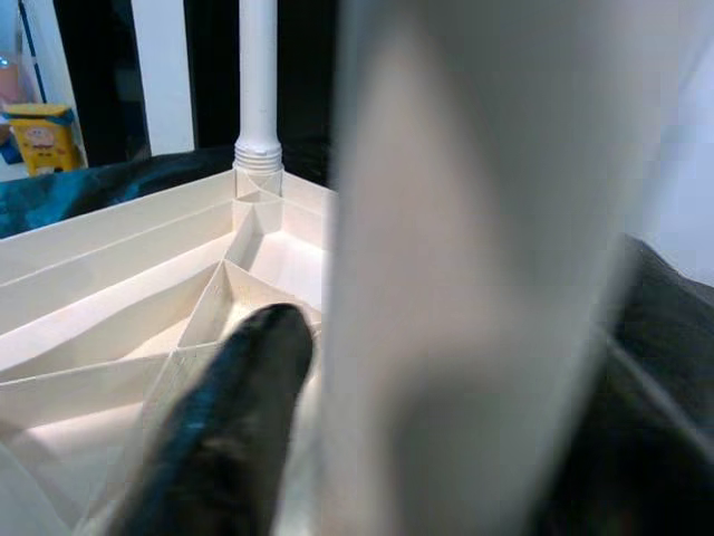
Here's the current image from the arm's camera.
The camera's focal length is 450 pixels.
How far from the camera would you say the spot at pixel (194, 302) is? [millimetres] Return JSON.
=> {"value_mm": 331}
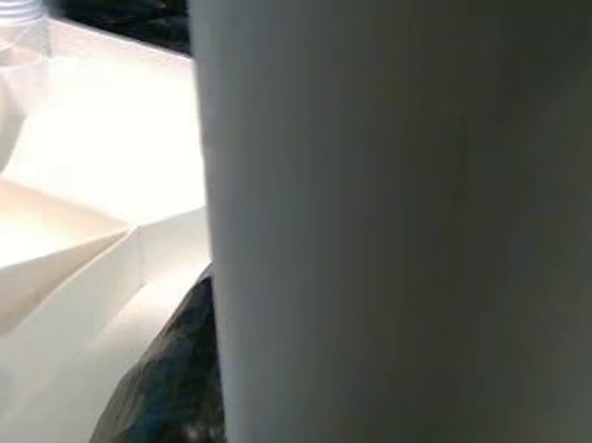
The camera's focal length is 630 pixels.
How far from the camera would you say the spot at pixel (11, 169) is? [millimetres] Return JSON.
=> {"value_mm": 349}
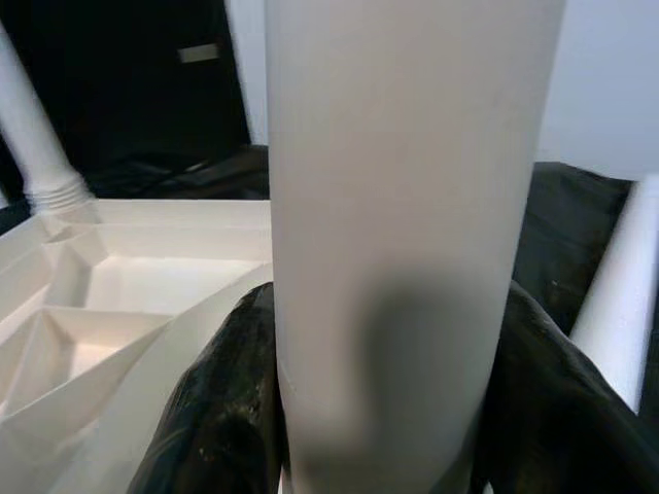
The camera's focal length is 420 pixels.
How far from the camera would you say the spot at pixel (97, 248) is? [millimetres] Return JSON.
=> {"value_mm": 401}
